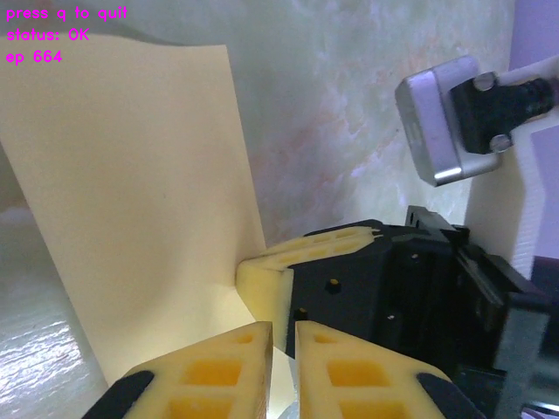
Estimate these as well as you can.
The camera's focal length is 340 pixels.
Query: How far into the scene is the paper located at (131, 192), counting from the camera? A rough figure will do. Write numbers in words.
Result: Twelve centimetres.
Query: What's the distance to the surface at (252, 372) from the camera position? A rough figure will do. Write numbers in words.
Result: Seven centimetres.
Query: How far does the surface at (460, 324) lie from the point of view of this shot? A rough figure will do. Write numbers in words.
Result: Eleven centimetres.
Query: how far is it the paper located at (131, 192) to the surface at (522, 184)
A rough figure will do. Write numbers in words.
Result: Thirteen centimetres.
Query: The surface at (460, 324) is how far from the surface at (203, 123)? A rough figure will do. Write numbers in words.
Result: Twelve centimetres.
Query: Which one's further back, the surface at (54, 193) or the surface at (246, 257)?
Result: The surface at (246, 257).
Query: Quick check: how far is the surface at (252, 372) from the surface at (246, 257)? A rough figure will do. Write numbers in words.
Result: Ten centimetres.
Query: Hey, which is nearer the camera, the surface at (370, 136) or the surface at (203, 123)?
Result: The surface at (203, 123).
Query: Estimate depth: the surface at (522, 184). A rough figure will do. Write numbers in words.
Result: Eleven centimetres.
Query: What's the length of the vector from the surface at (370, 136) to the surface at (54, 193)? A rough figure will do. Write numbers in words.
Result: Nineteen centimetres.
